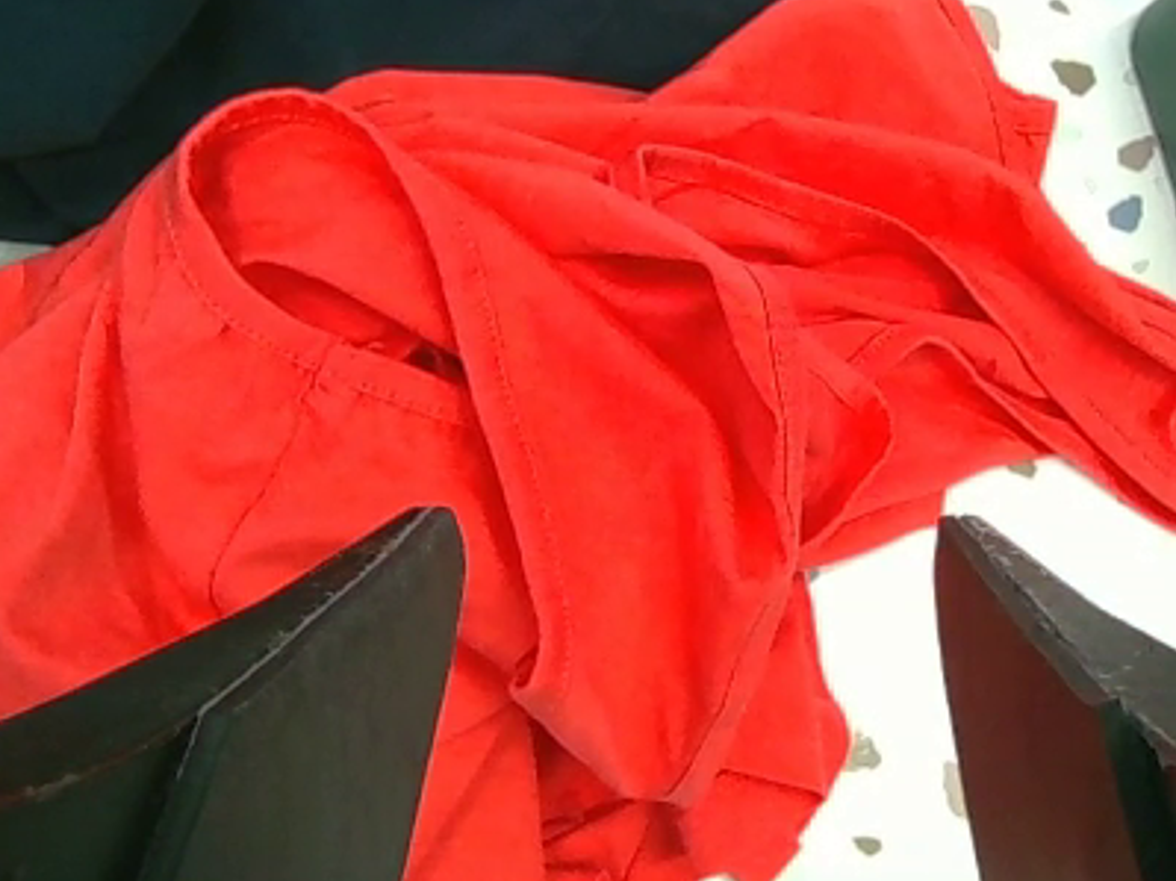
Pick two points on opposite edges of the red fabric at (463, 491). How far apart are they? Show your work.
Actual size ≈ 25.0 cm
Edge pixels: (186, 139), (769, 880)
Size in pixels = √((769 - 186)² + (880 - 139)²) = 943 px
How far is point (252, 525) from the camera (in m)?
0.262
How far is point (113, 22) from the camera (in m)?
0.250
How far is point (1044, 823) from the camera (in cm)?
9.4
